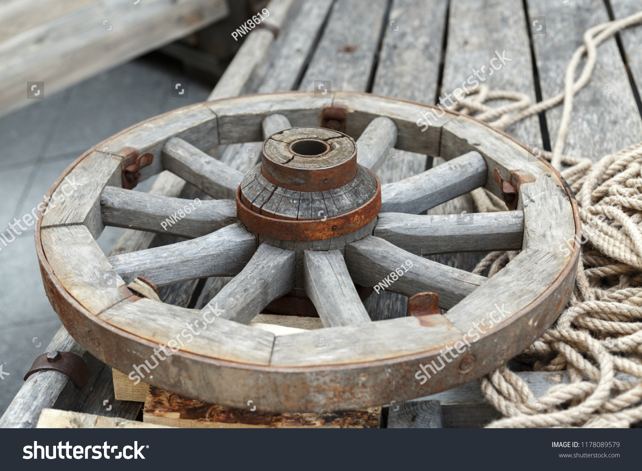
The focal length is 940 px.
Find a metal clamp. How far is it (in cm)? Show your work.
Location: (62, 365)
Edge pixels: (34, 361), (90, 371)
Size in the image = √((90 - 34)² + (371 - 361)²) = 57 px
Physical size ≈ 7.5 cm
Depth = focal length · physical size / size in the image = 940 · 7.5 / 57 = 123.7 cm
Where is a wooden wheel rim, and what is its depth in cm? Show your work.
Location: (343, 357)
Edge pixels: (47, 292), (575, 261)
Size in the image = √((575 - 47)² + (292 - 261)²) = 529 px
Physical size ≈ 61.2 cm
Depth = focal length · physical size / size in the image = 940 · 61.2 / 529 = 108.7 cm
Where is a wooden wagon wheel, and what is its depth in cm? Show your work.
Location: (309, 250)
Edge pixels: (40, 253), (575, 250)
Size in the image = √((575 - 40)² + (253 - 250)²) = 535 px
Physical size ≈ 68.7 cm
Depth = focal length · physical size / size in the image = 940 · 68.7 / 535 = 120.7 cm
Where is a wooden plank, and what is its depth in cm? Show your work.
Location: (248, 416)
Edge pixels: (144, 410), (379, 422)
Size in the image = √((379 - 144)² + (422 - 410)²) = 235 px
Physical size ≈ 28.2 cm
Depth = focal length · physical size / size in the image = 940 · 28.2 / 235 = 112.8 cm
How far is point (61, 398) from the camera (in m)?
1.196
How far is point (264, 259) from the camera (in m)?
1.195
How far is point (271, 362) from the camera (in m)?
1.033
